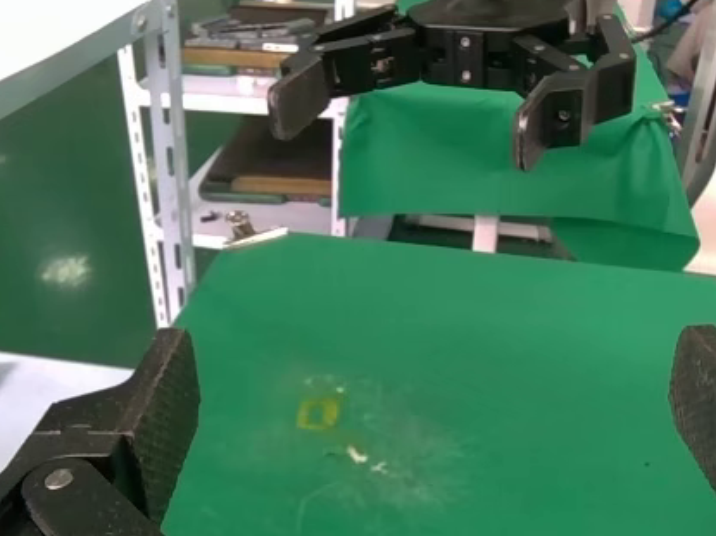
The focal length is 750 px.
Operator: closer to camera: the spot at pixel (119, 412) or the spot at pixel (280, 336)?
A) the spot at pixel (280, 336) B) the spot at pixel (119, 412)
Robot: B) the spot at pixel (119, 412)
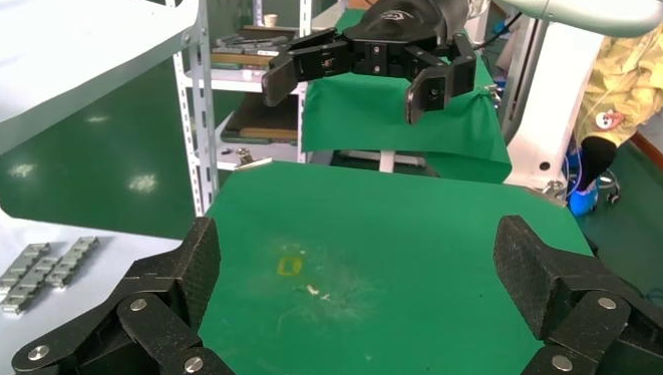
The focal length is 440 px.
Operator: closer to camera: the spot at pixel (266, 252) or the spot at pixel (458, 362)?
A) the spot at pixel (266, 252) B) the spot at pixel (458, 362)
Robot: B) the spot at pixel (458, 362)
